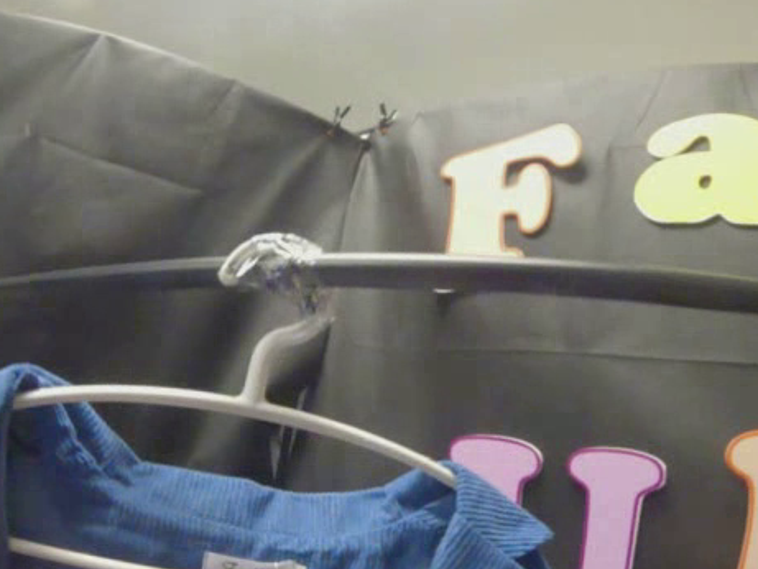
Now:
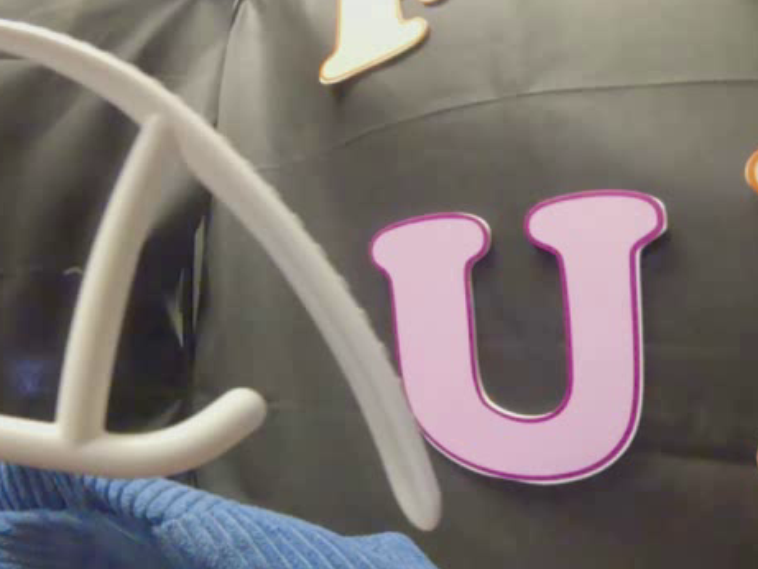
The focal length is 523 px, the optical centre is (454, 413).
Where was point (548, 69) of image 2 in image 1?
[608, 333]
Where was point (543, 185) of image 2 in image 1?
[586, 433]
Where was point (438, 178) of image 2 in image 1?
[510, 407]
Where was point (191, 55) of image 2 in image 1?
[318, 208]
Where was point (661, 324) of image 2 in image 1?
[648, 545]
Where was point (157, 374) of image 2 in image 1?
hidden
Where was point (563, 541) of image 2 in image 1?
out of view
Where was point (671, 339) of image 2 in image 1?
[652, 556]
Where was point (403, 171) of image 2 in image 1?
[486, 393]
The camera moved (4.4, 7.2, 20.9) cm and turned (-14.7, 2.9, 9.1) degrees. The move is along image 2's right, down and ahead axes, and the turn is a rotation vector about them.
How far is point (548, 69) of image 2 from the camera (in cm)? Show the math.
Same point in image 1: (608, 333)
Lens distortion: too large to triangulate
Depth ≈ 40.9 cm
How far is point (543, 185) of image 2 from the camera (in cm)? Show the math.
Same point in image 1: (586, 433)
Lens distortion: too large to triangulate
Depth ≈ 43.1 cm
